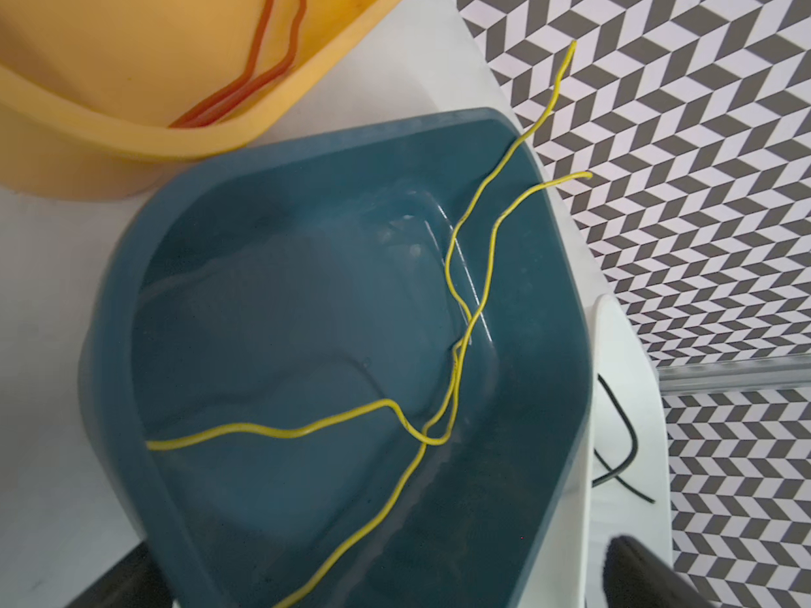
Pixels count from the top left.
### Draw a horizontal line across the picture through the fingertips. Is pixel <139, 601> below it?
yes

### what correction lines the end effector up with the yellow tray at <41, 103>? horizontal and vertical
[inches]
2.6 inches to the left, then 3.3 inches up

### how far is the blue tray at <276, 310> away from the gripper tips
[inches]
~4.8 inches

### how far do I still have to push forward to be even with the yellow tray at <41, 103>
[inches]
~1.3 inches

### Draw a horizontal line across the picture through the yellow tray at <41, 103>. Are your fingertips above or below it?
below

